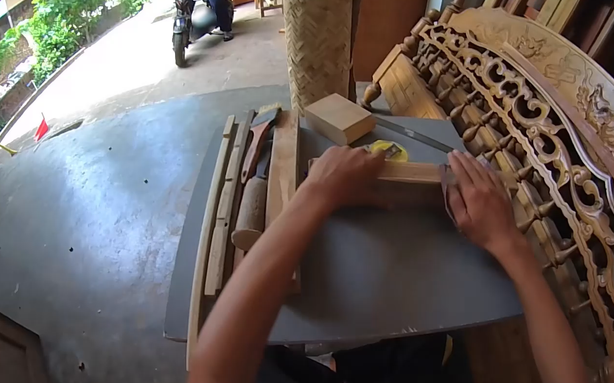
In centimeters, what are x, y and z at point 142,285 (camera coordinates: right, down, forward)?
(-57.4, 29.0, 87.5)

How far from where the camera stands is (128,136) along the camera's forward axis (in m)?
1.501

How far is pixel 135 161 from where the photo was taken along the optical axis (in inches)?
52.24

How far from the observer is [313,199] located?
11.80 inches

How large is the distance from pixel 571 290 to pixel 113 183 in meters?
1.713

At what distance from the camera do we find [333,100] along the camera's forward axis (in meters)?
0.514

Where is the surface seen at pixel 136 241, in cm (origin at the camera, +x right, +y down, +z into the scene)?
(-65.5, 16.0, 99.7)

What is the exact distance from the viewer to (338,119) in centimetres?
48.0

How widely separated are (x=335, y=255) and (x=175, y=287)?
20.5 cm

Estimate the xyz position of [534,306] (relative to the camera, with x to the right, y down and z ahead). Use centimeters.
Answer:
(24.9, 12.1, 24.2)

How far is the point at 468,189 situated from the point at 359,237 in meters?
0.151

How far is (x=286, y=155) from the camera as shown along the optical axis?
0.425 metres

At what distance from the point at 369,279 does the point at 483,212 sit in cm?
16.1

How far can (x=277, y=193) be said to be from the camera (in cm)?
38.1

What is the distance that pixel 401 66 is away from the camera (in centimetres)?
114.5

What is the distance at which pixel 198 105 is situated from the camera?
1621mm

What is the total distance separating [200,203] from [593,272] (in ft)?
2.188
